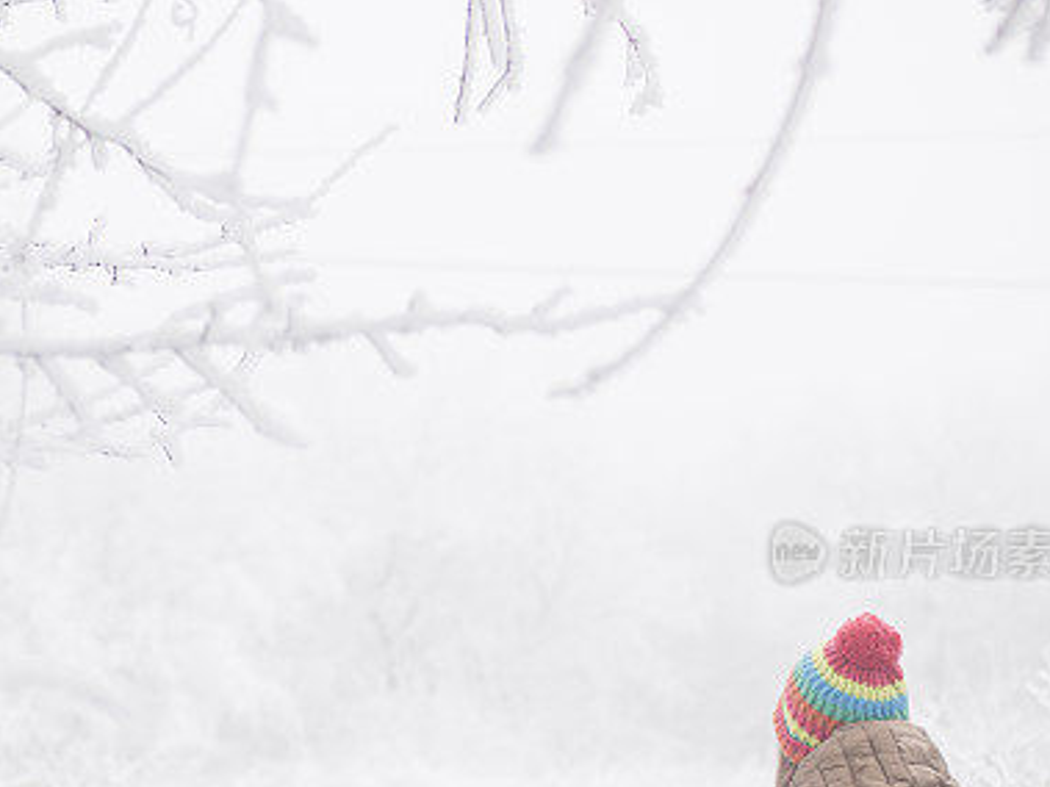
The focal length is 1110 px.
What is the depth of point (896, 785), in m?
1.448
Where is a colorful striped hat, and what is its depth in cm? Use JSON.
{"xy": [843, 685], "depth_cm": 161.0}
